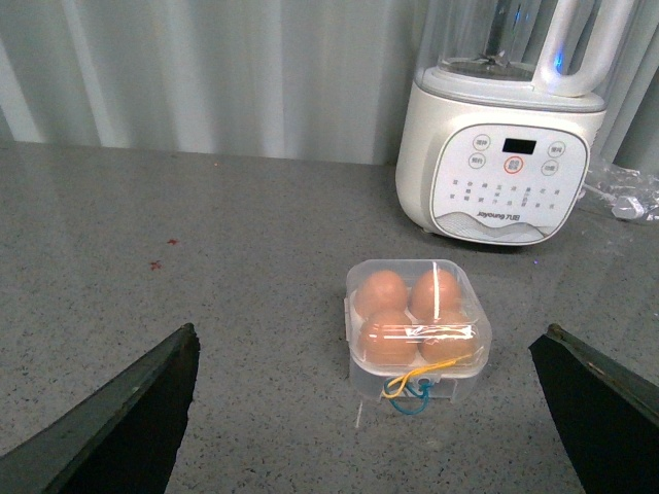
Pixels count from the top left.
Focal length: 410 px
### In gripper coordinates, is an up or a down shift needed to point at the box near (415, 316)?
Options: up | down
down

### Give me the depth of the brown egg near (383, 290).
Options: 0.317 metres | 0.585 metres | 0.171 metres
0.317 metres

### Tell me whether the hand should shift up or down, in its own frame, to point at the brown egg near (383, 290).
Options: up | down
down

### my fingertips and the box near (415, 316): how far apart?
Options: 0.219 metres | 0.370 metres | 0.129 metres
0.219 metres

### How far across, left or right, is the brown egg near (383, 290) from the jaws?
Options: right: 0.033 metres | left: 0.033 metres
right: 0.033 metres

